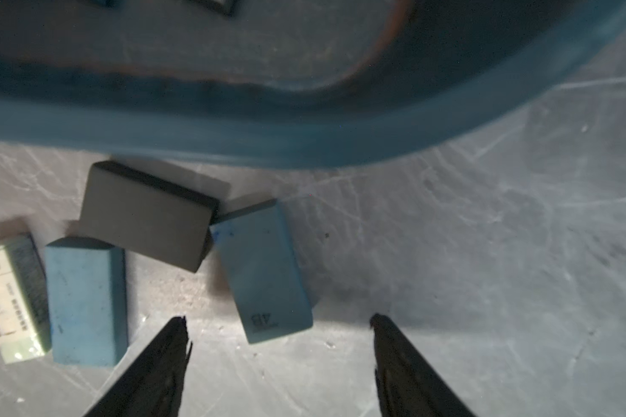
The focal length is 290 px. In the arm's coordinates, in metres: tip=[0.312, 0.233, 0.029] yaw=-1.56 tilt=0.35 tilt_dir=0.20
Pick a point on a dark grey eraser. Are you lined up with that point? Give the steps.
Dark grey eraser: pixel (146, 216)
Where the gripper would land: (283, 321)
Gap right in the picture ≈ -0.049 m
Gap up in the picture ≈ 0.034 m
Picture right, in the arm's axes = (cos(yaw), sin(yaw)) = (cos(-1.56), sin(-1.56)) = (0.011, -1.000)
Picture up, in the arm's axes = (-sin(yaw), cos(yaw)) = (1.000, 0.011)
Move = gap right × picture right + gap up × picture up = -0.049 × (0.011, -1.000) + 0.034 × (1.000, 0.011) = (0.033, 0.049) m
Goal = tip + move = (0.312, 0.233) + (0.033, 0.049) = (0.345, 0.282) m
Distance to move = √(0.033² + 0.049²) = 0.059 m
Lined up (within 0.02 m)? 0.059 ≥ 0.02, so no
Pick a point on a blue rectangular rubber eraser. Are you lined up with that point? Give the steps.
Blue rectangular rubber eraser: pixel (260, 270)
Where the gripper would land: (283, 321)
Gap right in the picture ≈ -0.008 m
Gap up in the picture ≈ 0.017 m
Picture right, in the arm's axes = (cos(yaw), sin(yaw)) = (cos(-1.56), sin(-1.56)) = (0.011, -1.000)
Picture up, in the arm's axes = (-sin(yaw), cos(yaw)) = (1.000, 0.011)
Move = gap right × picture right + gap up × picture up = -0.008 × (0.011, -1.000) + 0.017 × (1.000, 0.011) = (0.017, 0.008) m
Goal = tip + move = (0.312, 0.233) + (0.017, 0.008) = (0.329, 0.241) m
Distance to move = √(0.017² + 0.008²) = 0.019 m
Lined up (within 0.02 m)? 0.019 < 0.02, so yes
